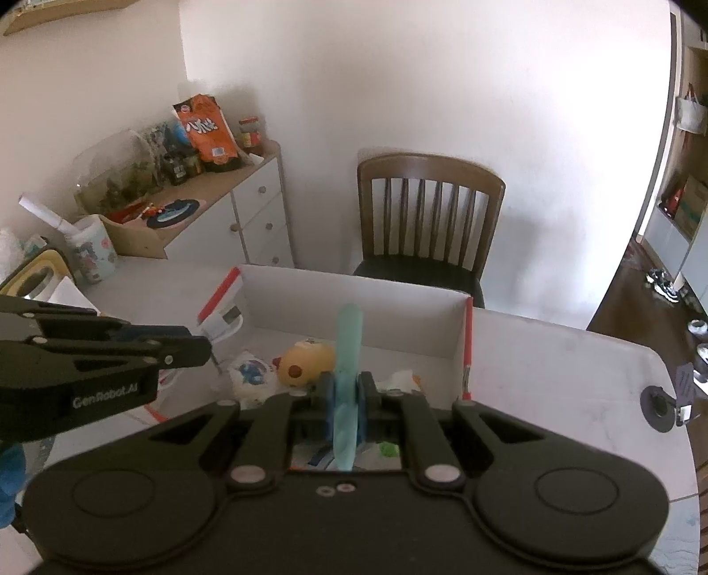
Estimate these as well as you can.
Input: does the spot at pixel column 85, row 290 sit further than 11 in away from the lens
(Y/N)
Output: Y
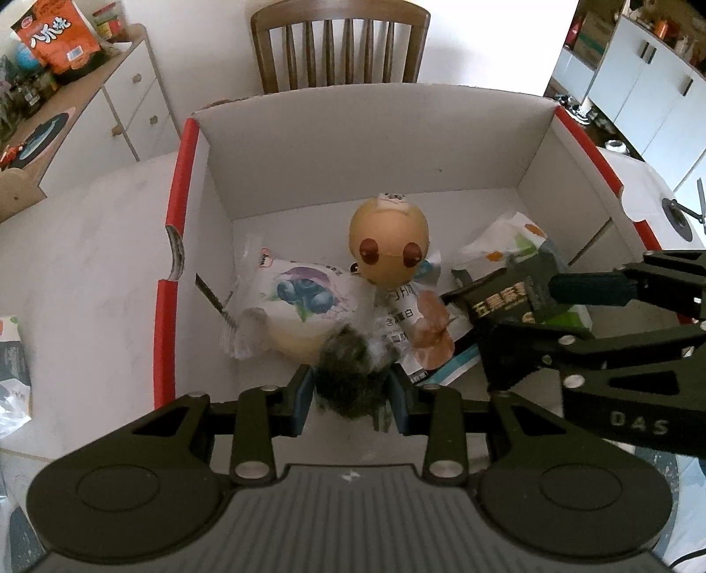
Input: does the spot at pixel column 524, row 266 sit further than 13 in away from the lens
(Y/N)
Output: N
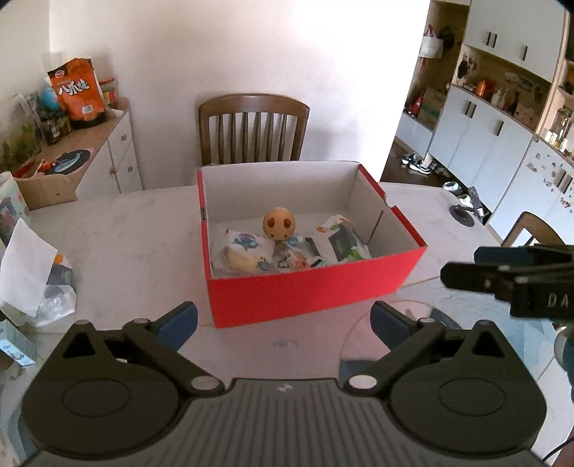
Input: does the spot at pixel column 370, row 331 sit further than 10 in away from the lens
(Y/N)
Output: Y
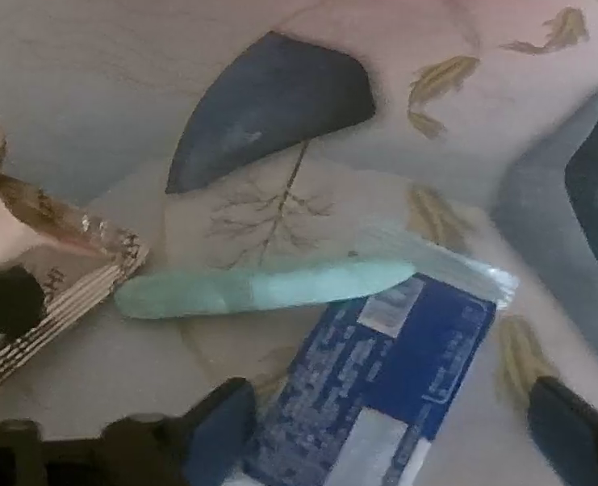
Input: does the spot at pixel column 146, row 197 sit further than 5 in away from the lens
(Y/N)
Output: Y
